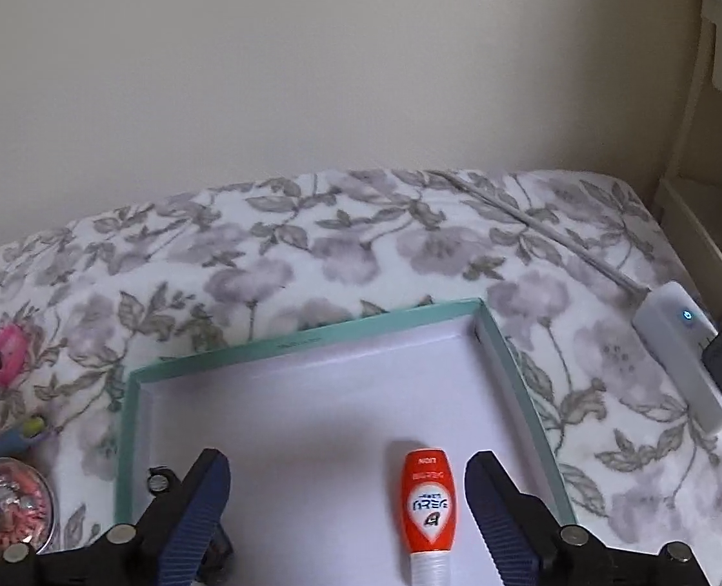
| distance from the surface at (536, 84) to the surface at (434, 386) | 33.9 centimeters |
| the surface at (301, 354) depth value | 24.1 centimeters |
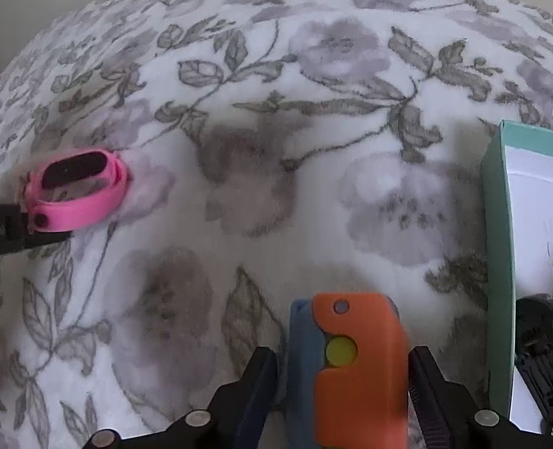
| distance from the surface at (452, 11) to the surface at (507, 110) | 12.5 centimeters |
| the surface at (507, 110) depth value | 15.2 centimeters |
